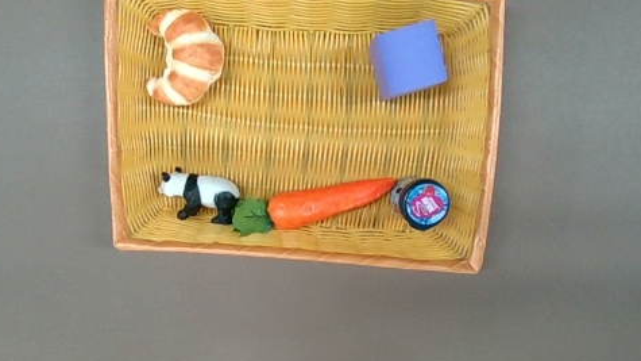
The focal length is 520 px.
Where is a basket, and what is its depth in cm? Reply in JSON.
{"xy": [293, 118], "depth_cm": 59.2}
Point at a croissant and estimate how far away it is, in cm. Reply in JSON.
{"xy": [194, 49], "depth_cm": 53.7}
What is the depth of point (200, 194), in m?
0.581
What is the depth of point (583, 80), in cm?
57.5
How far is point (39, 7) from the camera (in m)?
0.583
